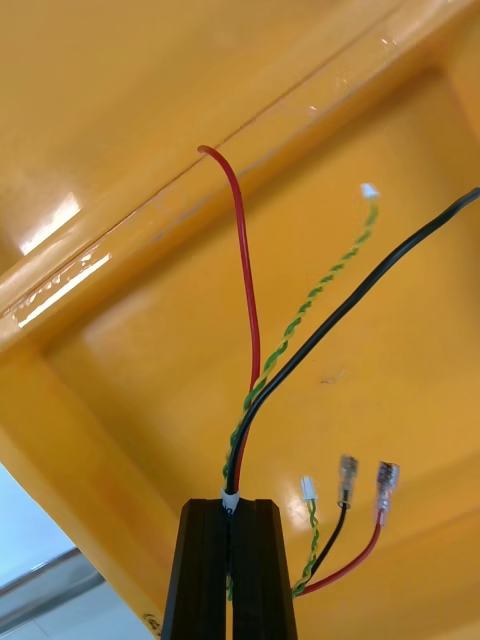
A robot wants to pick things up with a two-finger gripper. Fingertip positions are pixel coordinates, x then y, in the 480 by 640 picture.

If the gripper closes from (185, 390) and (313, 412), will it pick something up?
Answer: Yes

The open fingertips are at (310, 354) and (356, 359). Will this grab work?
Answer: No

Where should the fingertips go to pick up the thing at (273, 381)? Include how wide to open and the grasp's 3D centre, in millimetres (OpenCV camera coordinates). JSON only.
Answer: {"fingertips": [[266, 451], [275, 367]], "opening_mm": 37, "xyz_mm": [16, 36, 157]}

